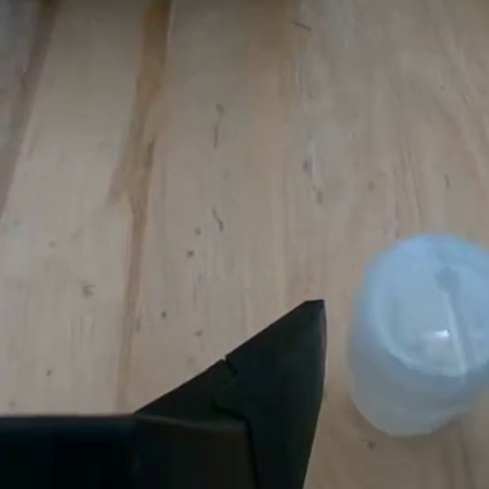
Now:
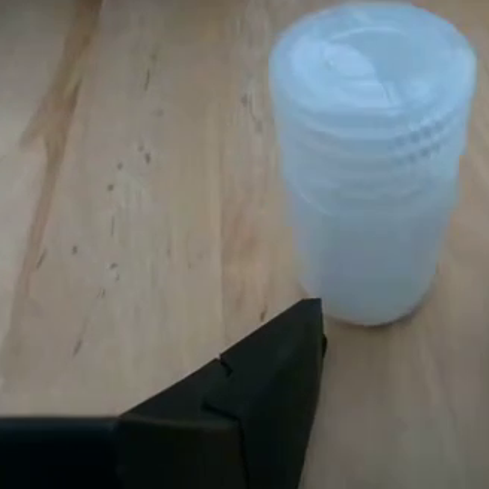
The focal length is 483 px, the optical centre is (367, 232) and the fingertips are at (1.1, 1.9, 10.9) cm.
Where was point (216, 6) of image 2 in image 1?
[277, 50]
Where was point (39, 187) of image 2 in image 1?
[128, 248]
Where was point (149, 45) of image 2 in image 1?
[215, 95]
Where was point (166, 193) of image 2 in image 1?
[238, 263]
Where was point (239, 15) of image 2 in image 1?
[298, 63]
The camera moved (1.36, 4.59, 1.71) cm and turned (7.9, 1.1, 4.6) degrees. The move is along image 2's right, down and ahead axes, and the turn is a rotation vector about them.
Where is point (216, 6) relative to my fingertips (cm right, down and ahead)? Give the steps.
In image 1: (277, 50)
Lens distortion: small
Corrected for the turn = (277, 50) rotated by (-7.9, -1.1, -4.6) degrees = (260, 130)
Parallax in y = 130 - 6 = 124 px
Pixels from centre = 130 - 232 = -102 px
Depth = (focal length * move down - pixels from centre * move ahead) / parallax = (483 * 4.59 - (-102) * 1.71) / 124 = (2216.97 - (-174.42)) / 124 = 2391.39 / 124 = 19.3 cm
Right of the camera = (x - centre x) * depth / focal length = (216 - 367) * 19.3 / 483 = -6.0 cm
Down from the camera = (y - centre y) * depth / focal length = (6 - 232) * 19.3 / 483 = -9.0 cm
From the fingertips = (right, down, depth) - fingertips = (-6.0, -9.0, 19.3) - (1.1, 1.9, 10.9) = (-7.1, -10.9, 8.4) cm
Between the fingers? no
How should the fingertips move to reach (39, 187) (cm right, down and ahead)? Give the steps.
In image 1: (128, 248)
Lens distortion: small
Corrected for the turn = (128, 248) rotated by (-7.9, -1.1, -4.6) degrees = (117, 336)
Parallax in y = 336 - 187 = 149 px
Pixels from centre = 336 - 232 = 104 px
Depth = (focal length * move down - pixels from centre * move ahead) / parallax = (483 * 4.59 - 104 * 1.71) / 149 = (2216.97 - 177.84) / 149 = 2039.13 / 149 = 13.7 cm
Right of the camera = (x - centre x) * depth / focal length = (39 - 367) * 13.7 / 483 = -9.3 cm
Down from the camera = (y - centre y) * depth / focal length = (187 - 232) * 13.7 / 483 = -1.3 cm
From the fingertips = (right, down, depth) - fingertips = (-9.3, -1.3, 13.7) - (1.1, 1.9, 10.9) = (-10.4, -3.2, 2.8) cm
Between the fingers? no
